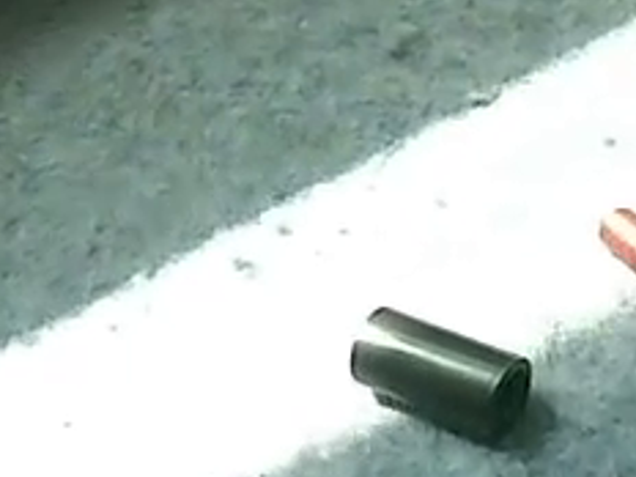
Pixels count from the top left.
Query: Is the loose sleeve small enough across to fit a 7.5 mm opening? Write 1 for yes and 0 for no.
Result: 0
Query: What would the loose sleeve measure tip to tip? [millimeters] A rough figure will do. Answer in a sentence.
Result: The actual length of the loose sleeve is close to 38 mm.
